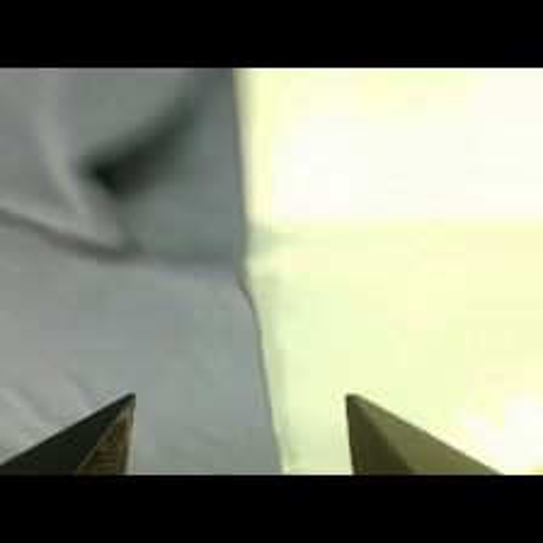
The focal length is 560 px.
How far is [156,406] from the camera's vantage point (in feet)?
1.107

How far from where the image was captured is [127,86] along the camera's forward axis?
0.806 feet

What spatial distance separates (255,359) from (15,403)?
0.194 m

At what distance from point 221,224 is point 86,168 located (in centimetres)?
7.5

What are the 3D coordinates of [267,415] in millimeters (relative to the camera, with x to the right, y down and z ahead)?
(18, 63, 307)

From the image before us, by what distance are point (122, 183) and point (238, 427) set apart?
0.151m

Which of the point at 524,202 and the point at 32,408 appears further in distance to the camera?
the point at 32,408

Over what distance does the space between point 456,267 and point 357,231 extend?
1.70 inches

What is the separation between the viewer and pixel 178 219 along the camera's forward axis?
26.9cm

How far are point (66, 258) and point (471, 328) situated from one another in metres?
0.210

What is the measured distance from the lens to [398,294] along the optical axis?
24.4 centimetres

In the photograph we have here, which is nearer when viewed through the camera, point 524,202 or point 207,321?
point 524,202

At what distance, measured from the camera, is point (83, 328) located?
329mm

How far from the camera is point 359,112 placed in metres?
0.215

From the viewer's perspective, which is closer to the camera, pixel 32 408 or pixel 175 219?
pixel 175 219

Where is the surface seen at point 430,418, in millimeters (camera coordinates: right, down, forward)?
(94, 56, 269)

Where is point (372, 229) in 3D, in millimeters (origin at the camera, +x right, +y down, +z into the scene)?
(58, -31, 235)

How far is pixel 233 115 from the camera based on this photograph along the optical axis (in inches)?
9.21

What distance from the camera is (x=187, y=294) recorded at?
28.8cm

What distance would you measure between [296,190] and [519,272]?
0.314ft

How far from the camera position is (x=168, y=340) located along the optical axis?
0.308m
